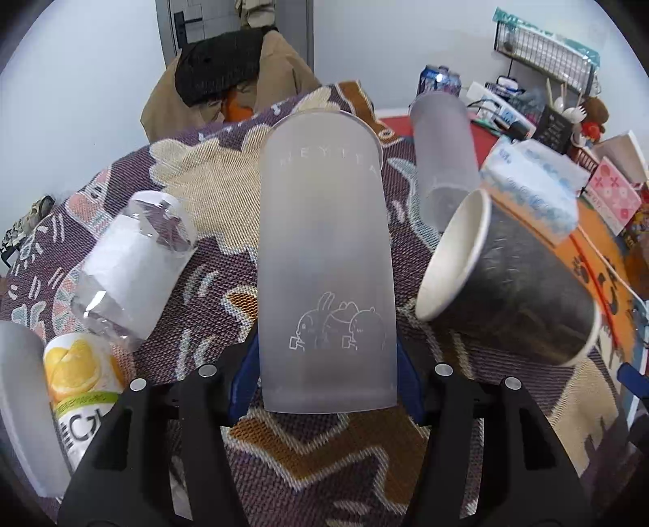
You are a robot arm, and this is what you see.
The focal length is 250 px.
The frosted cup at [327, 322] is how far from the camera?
9.8cm

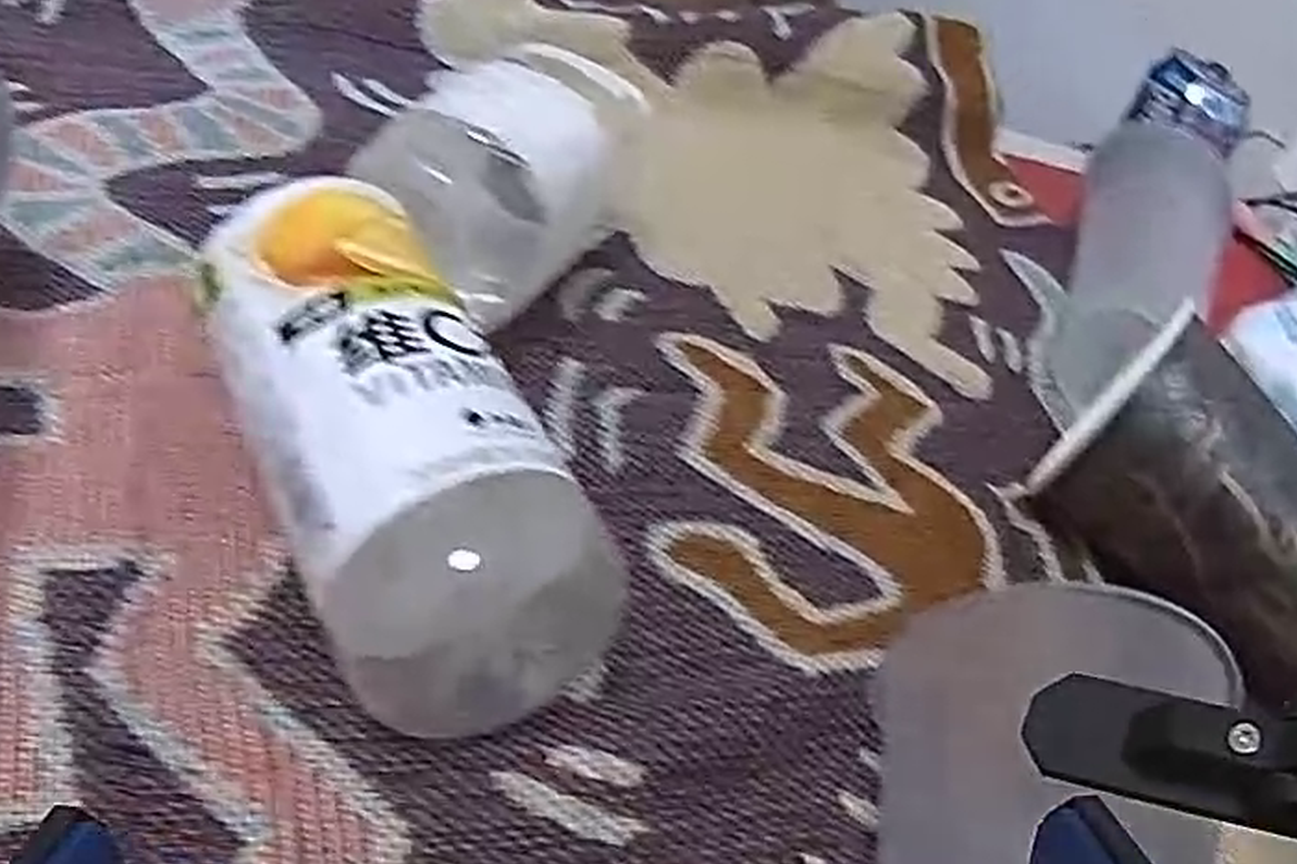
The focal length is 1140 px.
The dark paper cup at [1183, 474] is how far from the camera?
31.8cm

